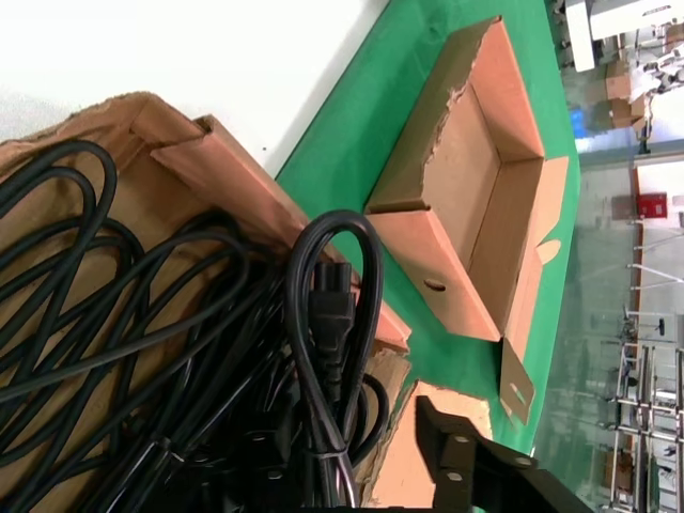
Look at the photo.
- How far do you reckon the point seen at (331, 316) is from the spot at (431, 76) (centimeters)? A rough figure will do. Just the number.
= 28
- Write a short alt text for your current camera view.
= Coiled black cables in a cardboard box next to an empty open box on a green surface.
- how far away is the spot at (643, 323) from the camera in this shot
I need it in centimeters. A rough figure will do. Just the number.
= 458
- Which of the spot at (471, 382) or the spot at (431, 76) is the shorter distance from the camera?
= spot at (431, 76)
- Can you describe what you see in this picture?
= I see a cardboard box full of black cables beside an open, empty cardboard box on a green surface, with a cluttered workspace in the background.
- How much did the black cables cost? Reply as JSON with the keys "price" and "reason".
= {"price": null, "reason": "I can't tell what the cables cost from the photo."}
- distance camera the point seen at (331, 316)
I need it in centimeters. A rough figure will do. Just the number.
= 20
